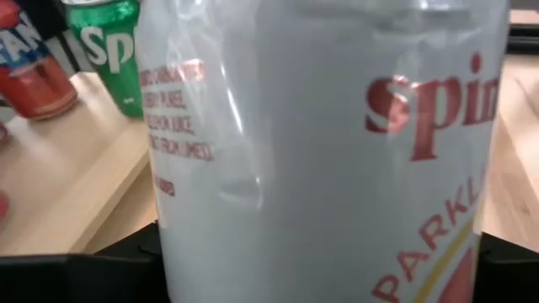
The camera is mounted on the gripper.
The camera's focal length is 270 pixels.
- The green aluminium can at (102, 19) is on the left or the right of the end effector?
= left
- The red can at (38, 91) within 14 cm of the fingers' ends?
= no
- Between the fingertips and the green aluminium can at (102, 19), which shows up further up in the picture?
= the green aluminium can at (102, 19)
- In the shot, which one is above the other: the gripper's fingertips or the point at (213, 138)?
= the point at (213, 138)
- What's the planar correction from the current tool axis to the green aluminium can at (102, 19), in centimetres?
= 15.2 left / 8.3 up
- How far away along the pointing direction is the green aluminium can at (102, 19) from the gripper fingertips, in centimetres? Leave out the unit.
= 15.2
